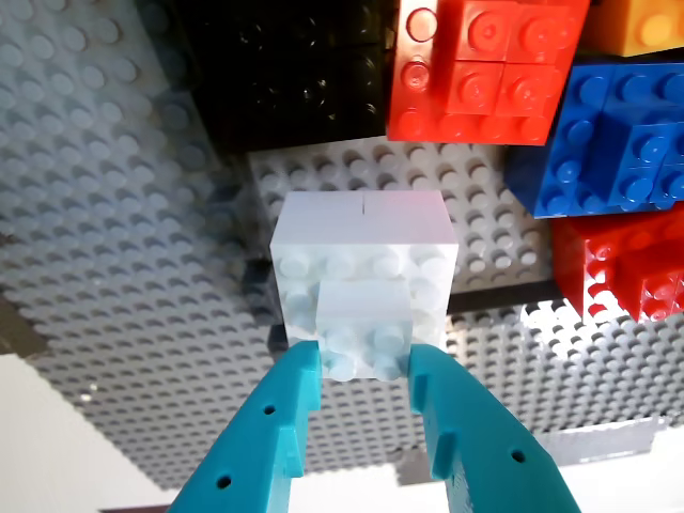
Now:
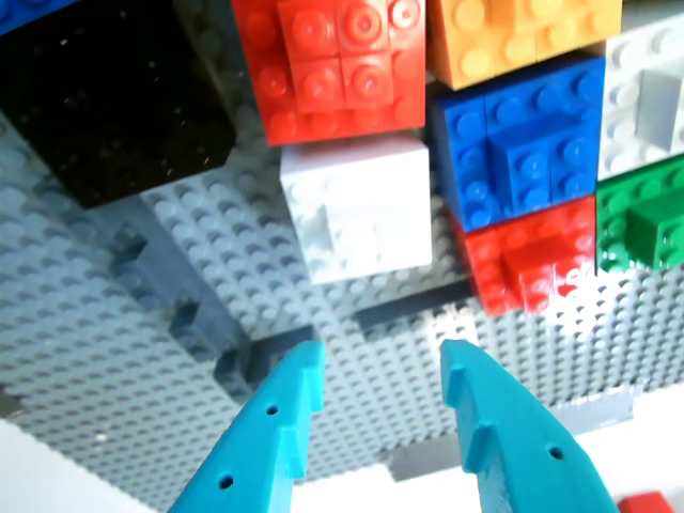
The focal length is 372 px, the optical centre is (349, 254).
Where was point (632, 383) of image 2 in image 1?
[662, 414]
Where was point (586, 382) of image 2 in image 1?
[618, 407]
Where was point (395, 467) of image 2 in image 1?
[404, 470]
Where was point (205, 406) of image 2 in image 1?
[237, 376]
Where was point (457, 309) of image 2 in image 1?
[529, 311]
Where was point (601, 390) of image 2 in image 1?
[630, 418]
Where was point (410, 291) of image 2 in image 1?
[480, 286]
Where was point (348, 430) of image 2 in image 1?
[372, 423]
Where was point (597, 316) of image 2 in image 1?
[654, 342]
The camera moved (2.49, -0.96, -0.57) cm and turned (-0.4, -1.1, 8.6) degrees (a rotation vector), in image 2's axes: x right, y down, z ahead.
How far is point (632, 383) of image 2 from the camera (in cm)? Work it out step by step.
Match in image 1: (662, 414)
Lens distortion: small
Without the rotation = (662, 414) rotated by (0.4, 1.1, -8.6) degrees = (694, 364)
Parallax in x = 694 − 632 = 62 px
Pixels from centre = 694 − 349 = 345 px
Depth = (focal length × move right − pixels from centre × move ahead) / parallax = (372 × 2.49 − 345 × (-0.57)) / 62 = (926.28 − (-196.65)) / 62 = 1122.93 / 62 = 18.1 cm
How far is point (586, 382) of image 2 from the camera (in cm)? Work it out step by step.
Match in image 1: (618, 407)
Lens distortion: small
Without the rotation = (618, 407) rotated by (0.4, 1.1, -8.6) degrees = (648, 363)
Parallax in x = 648 − 586 = 62 px
Pixels from centre = 648 − 349 = 299 px
Depth = (focal length × move right − pixels from centre × move ahead) / parallax = (372 × 2.49 − 299 × (-0.57)) / 62 = (926.28 − (-170.43)) / 62 = 1096.71 / 62 = 17.7 cm
